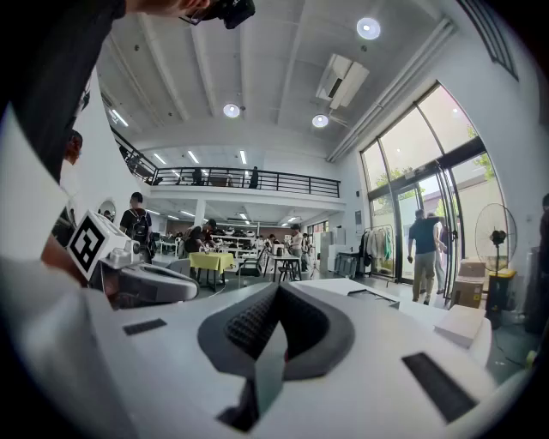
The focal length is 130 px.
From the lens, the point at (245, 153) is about 250.0 inches away.
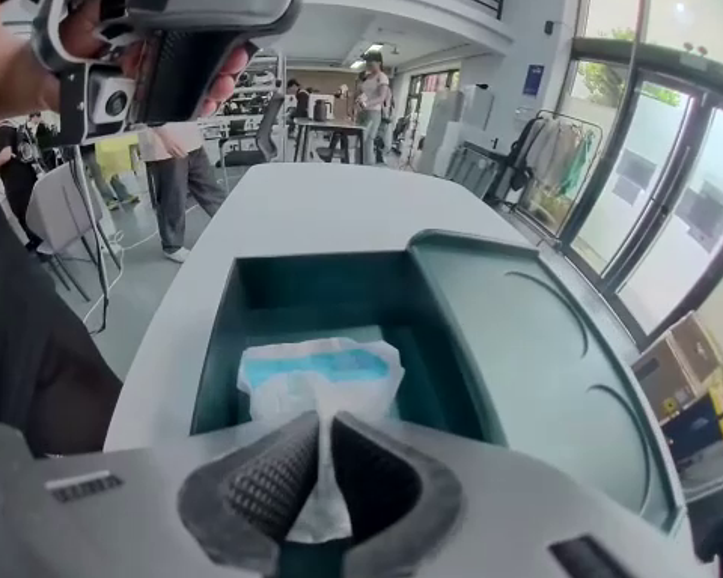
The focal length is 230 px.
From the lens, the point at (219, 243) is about 9.6 inches away.
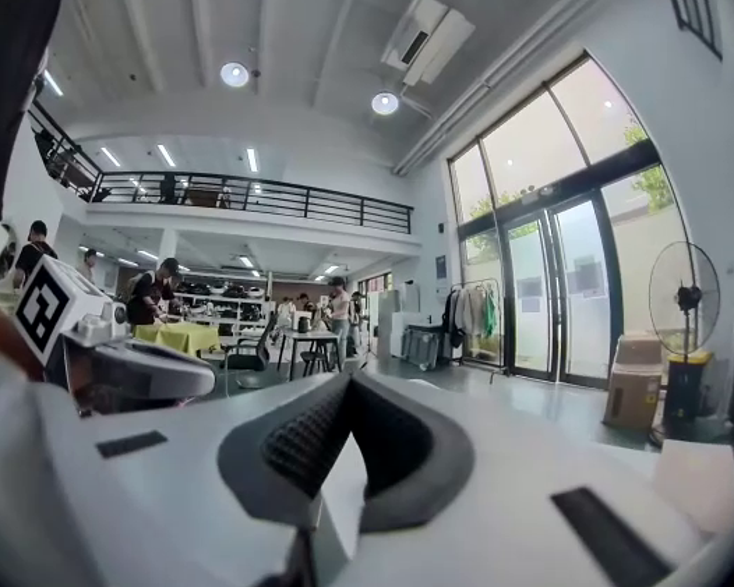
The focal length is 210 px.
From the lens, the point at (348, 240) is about 169.8 inches away.
